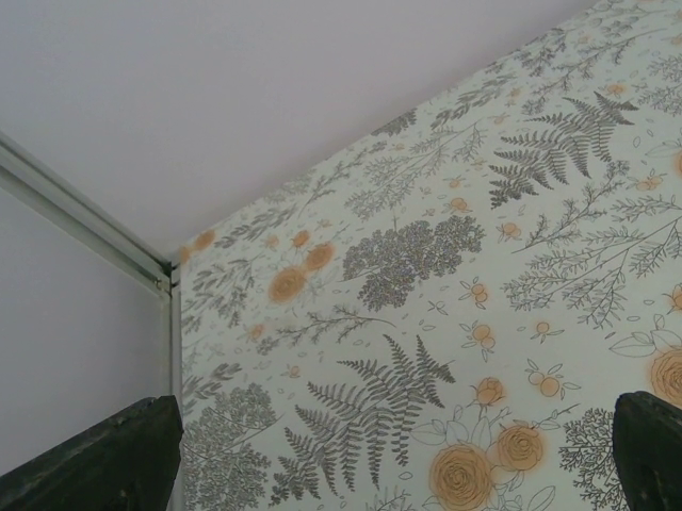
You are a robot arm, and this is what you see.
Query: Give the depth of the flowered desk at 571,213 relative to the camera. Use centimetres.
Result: ~34.8 cm
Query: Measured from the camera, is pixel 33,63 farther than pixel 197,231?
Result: No
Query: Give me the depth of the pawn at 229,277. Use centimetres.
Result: I can't find the pawn in this picture.
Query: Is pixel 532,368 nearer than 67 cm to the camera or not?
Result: Yes
